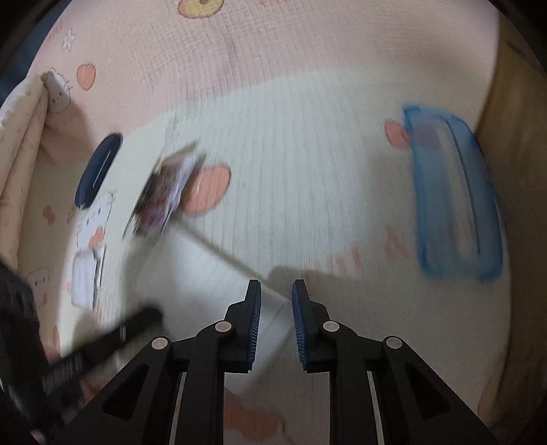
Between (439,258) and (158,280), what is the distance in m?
0.22

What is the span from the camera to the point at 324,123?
171 mm

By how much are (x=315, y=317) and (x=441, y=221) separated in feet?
0.36

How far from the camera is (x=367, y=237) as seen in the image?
12.8 centimetres

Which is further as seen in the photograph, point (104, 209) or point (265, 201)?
point (104, 209)

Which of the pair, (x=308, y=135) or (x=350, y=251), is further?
(x=308, y=135)

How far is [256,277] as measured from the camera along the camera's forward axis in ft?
0.46

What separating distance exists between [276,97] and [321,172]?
120 millimetres

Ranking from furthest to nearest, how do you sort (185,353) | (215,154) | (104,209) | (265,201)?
(104,209), (215,154), (265,201), (185,353)

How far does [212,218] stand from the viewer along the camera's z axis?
168 mm

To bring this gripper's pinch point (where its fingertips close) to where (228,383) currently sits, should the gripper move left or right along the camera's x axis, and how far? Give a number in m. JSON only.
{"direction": "left", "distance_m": 0.034}

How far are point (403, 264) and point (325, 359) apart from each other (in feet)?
0.28

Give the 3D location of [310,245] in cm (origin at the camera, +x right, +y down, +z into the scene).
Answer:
(2.4, 0.9, 13.7)

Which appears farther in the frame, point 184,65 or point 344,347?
point 184,65

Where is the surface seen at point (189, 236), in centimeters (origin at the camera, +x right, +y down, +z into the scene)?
(-7.2, 0.4, 16.7)

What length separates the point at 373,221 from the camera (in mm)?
129

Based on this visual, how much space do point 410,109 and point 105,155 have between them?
461 millimetres

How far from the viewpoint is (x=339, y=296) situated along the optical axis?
0.12 metres

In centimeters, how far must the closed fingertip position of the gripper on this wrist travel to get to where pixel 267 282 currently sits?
1.0

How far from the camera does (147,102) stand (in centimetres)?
24.9

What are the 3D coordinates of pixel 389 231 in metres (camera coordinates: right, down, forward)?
(0.075, 0.000, 0.124)

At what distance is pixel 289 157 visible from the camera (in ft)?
0.55

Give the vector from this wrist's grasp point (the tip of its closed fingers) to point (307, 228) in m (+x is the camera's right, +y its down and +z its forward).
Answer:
(0.021, -0.039, 0.013)

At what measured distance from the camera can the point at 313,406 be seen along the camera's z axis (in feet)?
0.31

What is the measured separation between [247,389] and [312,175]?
163 millimetres

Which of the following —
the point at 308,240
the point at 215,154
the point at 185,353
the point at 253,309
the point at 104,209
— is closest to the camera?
the point at 185,353

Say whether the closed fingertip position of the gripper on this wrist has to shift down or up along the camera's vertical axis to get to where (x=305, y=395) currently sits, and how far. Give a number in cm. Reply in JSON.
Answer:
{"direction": "down", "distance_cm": 6.6}
